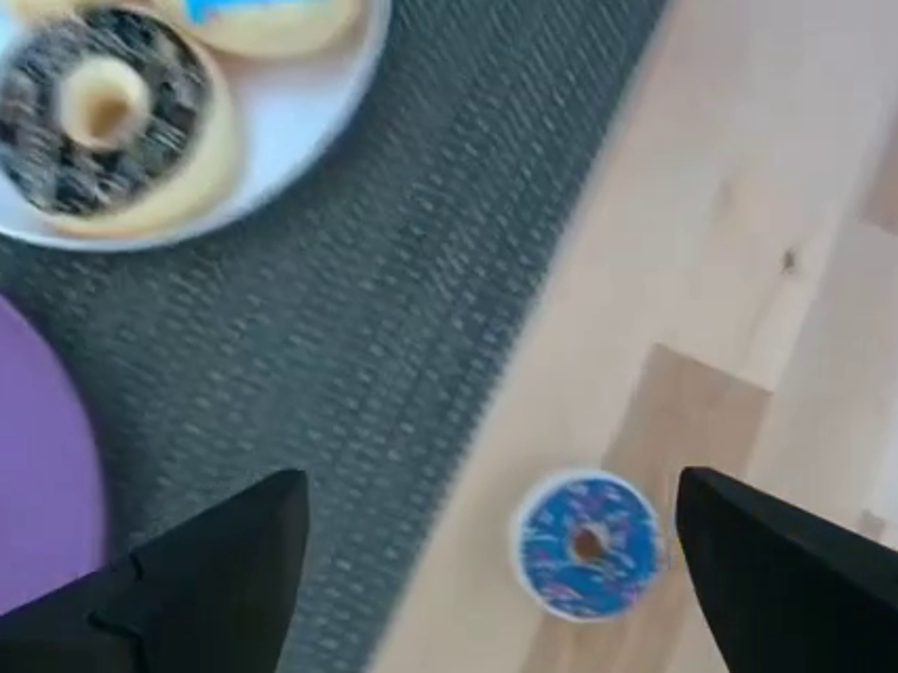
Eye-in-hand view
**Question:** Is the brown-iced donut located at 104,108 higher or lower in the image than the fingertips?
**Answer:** higher

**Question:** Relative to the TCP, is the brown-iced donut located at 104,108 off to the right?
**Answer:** no

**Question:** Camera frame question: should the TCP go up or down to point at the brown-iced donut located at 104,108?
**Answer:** up

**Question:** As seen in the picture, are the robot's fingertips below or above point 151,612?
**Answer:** above

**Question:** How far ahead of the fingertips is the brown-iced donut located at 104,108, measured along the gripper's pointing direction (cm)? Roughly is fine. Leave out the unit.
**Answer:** 15

